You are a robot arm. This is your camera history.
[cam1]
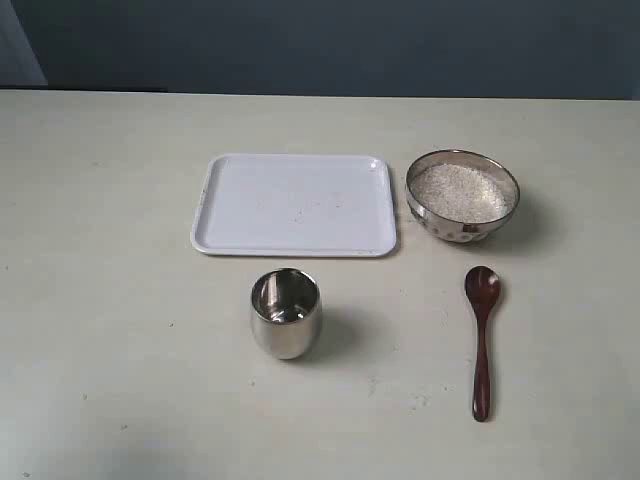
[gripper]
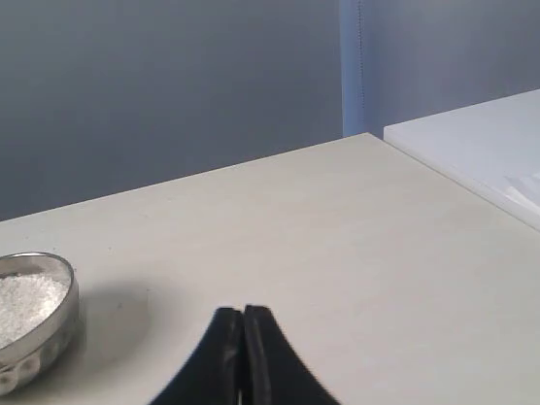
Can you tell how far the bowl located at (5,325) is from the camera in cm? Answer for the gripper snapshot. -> 39.7
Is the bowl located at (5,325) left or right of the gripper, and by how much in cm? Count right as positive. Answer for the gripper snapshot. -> -19.4
